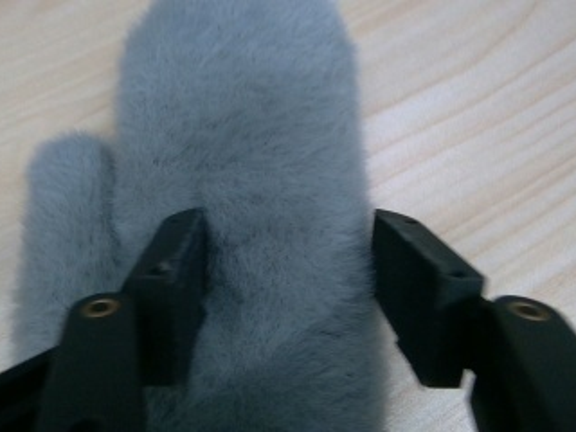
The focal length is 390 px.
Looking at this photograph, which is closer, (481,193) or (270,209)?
(270,209)

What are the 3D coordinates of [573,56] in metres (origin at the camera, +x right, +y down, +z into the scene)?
(0.111, -0.062, 0.162)

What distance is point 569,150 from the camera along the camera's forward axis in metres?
0.147

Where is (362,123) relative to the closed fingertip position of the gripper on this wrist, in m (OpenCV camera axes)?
(0.027, -0.041, 0.031)

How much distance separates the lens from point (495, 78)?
0.156 m

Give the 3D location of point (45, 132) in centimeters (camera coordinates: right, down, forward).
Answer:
(-9.0, -3.1, 13.7)

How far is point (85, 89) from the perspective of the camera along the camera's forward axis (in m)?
0.145

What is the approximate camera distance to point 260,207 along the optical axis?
0.102 m

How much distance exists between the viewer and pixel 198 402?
0.283 ft

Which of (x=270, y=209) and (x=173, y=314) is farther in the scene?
(x=270, y=209)

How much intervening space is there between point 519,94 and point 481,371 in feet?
0.407

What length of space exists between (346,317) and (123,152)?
3.10 inches

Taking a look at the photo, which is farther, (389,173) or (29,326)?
(389,173)

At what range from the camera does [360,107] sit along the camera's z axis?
0.482ft

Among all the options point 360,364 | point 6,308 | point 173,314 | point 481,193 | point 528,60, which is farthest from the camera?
point 528,60

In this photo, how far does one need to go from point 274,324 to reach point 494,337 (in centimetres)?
4.5

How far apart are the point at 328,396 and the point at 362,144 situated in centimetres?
8.3

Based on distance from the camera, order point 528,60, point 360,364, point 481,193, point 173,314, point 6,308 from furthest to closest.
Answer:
point 528,60 > point 481,193 > point 6,308 > point 360,364 > point 173,314

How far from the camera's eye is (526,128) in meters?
0.149

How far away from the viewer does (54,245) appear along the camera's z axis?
3.88 inches

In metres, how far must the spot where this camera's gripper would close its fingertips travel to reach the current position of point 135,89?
0.067

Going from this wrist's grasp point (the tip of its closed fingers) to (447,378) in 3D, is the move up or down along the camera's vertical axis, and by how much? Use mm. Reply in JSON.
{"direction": "down", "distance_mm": 23}

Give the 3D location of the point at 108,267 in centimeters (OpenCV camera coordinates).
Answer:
(-4.6, 1.3, 9.7)

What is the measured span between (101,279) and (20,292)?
33 mm

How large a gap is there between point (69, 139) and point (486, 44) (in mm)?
163

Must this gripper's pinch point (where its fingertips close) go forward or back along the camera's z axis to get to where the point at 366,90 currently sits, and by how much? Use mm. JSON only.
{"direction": "forward", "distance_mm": 37}

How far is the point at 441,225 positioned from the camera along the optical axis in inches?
5.23
